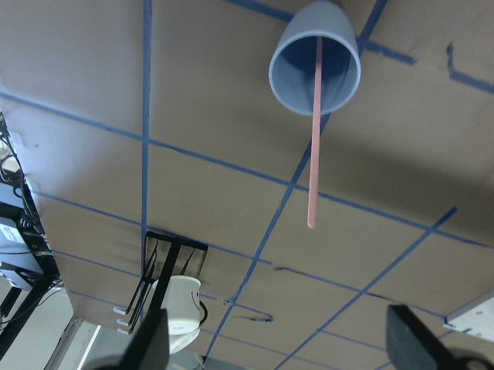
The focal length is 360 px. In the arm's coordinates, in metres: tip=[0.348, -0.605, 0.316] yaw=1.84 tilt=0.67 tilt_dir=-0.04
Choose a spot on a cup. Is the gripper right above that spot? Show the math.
Cup: pixel (316, 66)
Spot straight below the gripper: (319, 71)
Error right in the image ≈ -0.004 m
Error up in the image ≈ 0.000 m
Image right, in the arm's axes = (cos(yaw), sin(yaw)) = (cos(1.84), sin(1.84)) = (-0.266, 0.964)
Image up, in the arm's axes = (-sin(yaw), cos(yaw)) = (-0.964, -0.266)
Move = error right * image right + error up * image up = -0.004 * (-0.266, 0.964) + 0.000 * (-0.964, -0.266) = (0.001, -0.004) m
Goal = tip + move = (0.348, -0.605) + (0.001, -0.004) = (0.349, -0.609) m
Distance to move = sqrt(0.001^2 + (-0.004)^2) = 0.004 m
Lined up (within 0.02 m)? 0.004 < 0.02, so yes
